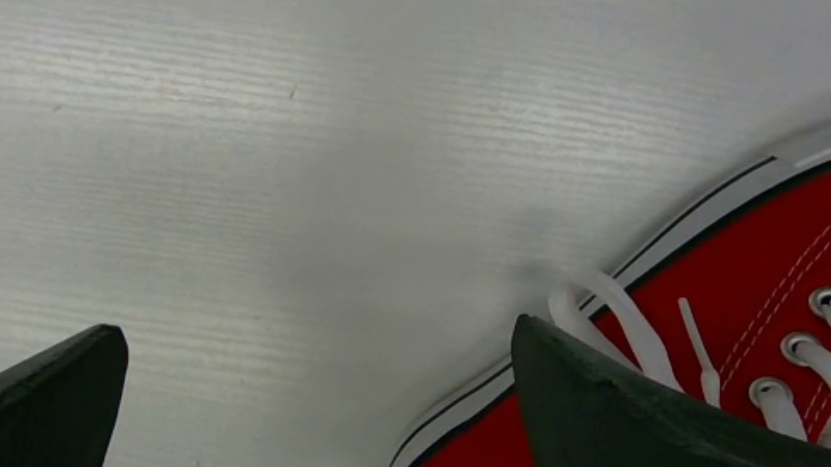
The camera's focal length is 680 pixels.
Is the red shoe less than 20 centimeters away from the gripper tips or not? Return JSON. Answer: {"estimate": true}
